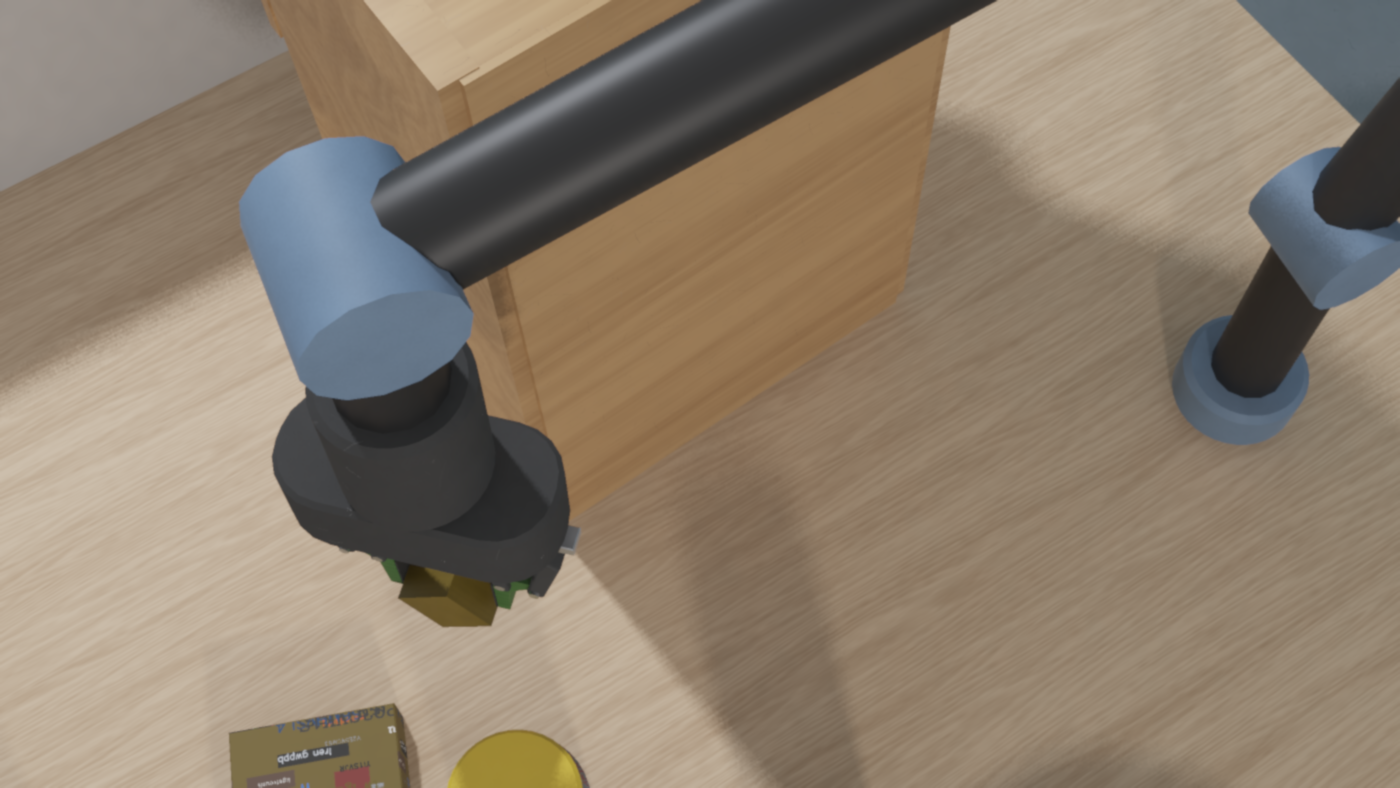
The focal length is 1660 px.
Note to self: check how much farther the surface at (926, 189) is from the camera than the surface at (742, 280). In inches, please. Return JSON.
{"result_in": 7.8}
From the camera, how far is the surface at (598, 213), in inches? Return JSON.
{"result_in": 19.8}
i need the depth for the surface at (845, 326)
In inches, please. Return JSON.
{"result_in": 39.4}
